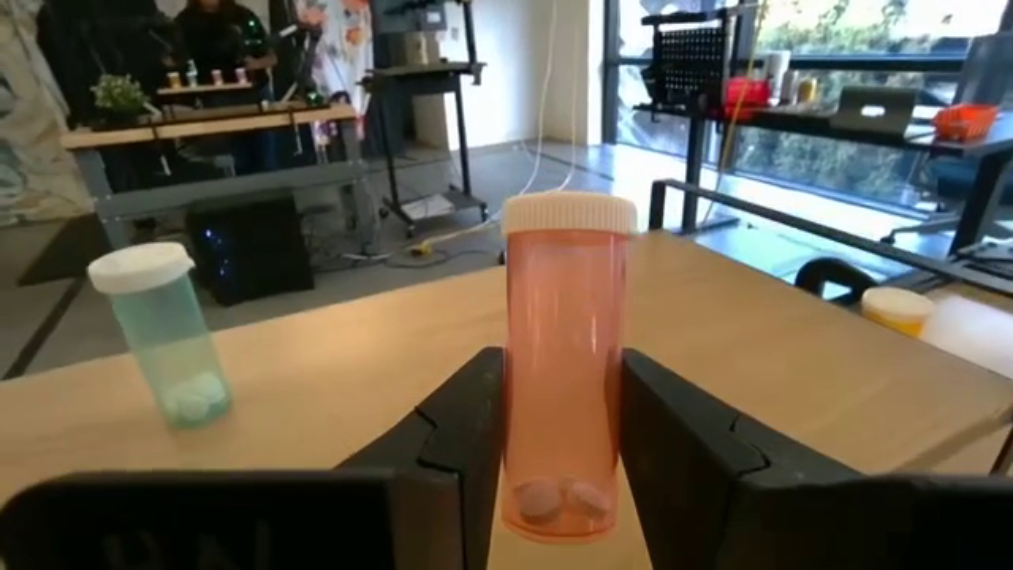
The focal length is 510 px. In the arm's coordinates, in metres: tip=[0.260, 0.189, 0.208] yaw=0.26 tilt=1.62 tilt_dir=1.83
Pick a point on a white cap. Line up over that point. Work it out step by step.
White cap: at (569, 214)
Where the gripper would land: (558, 379)
Error right in the picture ≈ 0.000 m
Error up in the picture ≈ -0.005 m, ignoring height (the point only appears above the landing spot because of the viewpoint)
Picture right, in the arm's axes = (cos(yaw), sin(yaw)) = (cos(0.26), sin(0.26)) = (0.966, 0.257)
Picture up, in the arm's axes = (-sin(yaw), cos(yaw)) = (-0.257, 0.966)
Move = error right * picture right + error up * picture up = 0.000 * (0.966, 0.257) + (-0.005) * (-0.257, 0.966) = (0.001, -0.005) m
New position = tip + move = (0.260, 0.189) + (0.001, -0.005) = (0.261, 0.184) m
Length of the move = sqrt(0.001^2 + (-0.005)^2) = 0.005 m
Already lined up (within 0.02 m)? 0.005 < 0.02, so yes
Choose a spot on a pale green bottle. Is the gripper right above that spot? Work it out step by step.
Pale green bottle: at (166, 331)
Where the gripper would land: (558, 379)
Error right in the picture ≈ -0.124 m
Error up in the picture ≈ 0.057 m
Picture right, in the arm's axes = (cos(yaw), sin(yaw)) = (cos(0.26), sin(0.26)) = (0.966, 0.257)
Picture up, in the arm's axes = (-sin(yaw), cos(yaw)) = (-0.257, 0.966)
Move = error right * picture right + error up * picture up = -0.124 * (0.966, 0.257) + 0.057 * (-0.257, 0.966) = (-0.134, 0.023) m
New position = tip + move = (0.260, 0.189) + (-0.134, 0.023) = (0.126, 0.212) m
Length of the move = sqrt((-0.134)^2 + 0.023^2) = 0.136 m
Lined up (within 0.02 m)? 0.136 >= 0.02, so no
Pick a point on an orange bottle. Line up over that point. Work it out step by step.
Orange bottle: at (895, 309)
Where the gripper would land: (558, 379)
Error right in the picture ≈ 0.281 m
Error up in the picture ≈ 0.263 m
Picture right, in the arm's axes = (cos(yaw), sin(yaw)) = (cos(0.26), sin(0.26)) = (0.966, 0.257)
Picture up, in the arm's axes = (-sin(yaw), cos(yaw)) = (-0.257, 0.966)
Move = error right * picture right + error up * picture up = 0.281 * (0.966, 0.257) + 0.263 * (-0.257, 0.966) = (0.204, 0.326) m
New position = tip + move = (0.260, 0.189) + (0.204, 0.326) = (0.464, 0.515) m
Length of the move = sqrt(0.204^2 + 0.326^2) = 0.385 m
Already lined up (within 0.02 m)? 0.385 >= 0.02, so no
